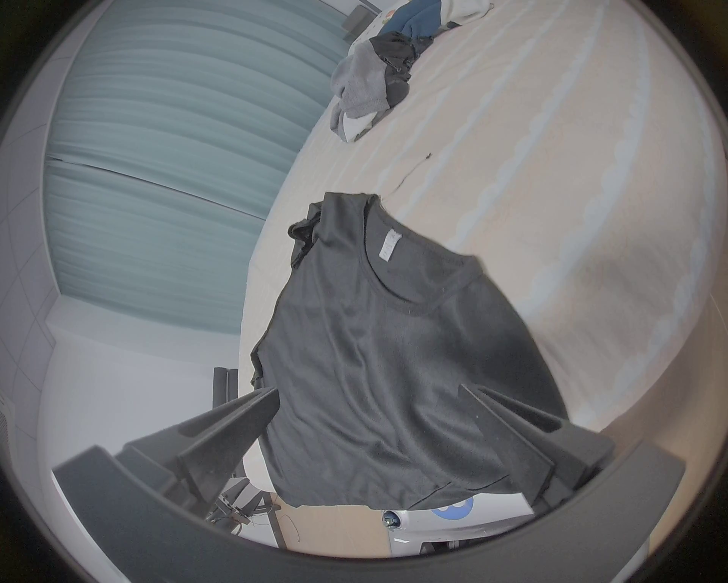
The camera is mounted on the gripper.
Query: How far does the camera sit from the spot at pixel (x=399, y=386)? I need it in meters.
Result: The depth is 0.147 m.
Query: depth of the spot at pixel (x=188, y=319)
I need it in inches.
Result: About 71.7 in.
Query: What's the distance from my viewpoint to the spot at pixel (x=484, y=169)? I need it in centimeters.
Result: 13.4 cm or so.
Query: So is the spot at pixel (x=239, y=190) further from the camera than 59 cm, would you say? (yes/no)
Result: Yes.
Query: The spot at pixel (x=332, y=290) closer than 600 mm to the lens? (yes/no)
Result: Yes.
